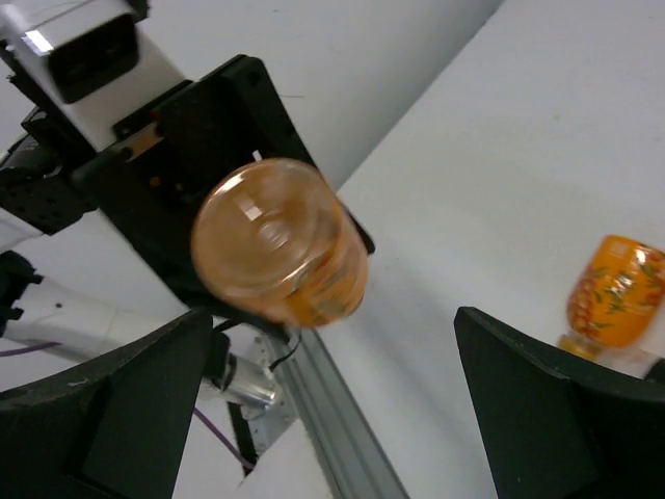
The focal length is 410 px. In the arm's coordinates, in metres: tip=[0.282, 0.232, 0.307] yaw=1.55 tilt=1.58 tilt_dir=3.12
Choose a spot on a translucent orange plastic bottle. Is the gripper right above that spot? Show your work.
Translucent orange plastic bottle: pixel (277, 250)
Spot straight below the gripper: (584, 482)
Offset right in the picture ~ -0.019 m
Offset up in the picture ~ 0.034 m
Picture right, in the arm's axes = (cos(yaw), sin(yaw)) = (cos(1.55), sin(1.55)) = (0.021, 1.000)
Picture up, in the arm's axes = (-sin(yaw), cos(yaw)) = (-1.000, 0.021)
Move = offset right * picture right + offset up * picture up = -0.019 * (0.021, 1.000) + 0.034 * (-1.000, 0.021) = (-0.034, -0.018) m
Target = tip + move = (0.282, 0.232) + (-0.034, -0.018) = (0.248, 0.214) m
Distance to move = sqrt((-0.034)**2 + (-0.018)**2) = 0.038 m
Lined up (within 0.02 m)? 0.038 >= 0.02, so no
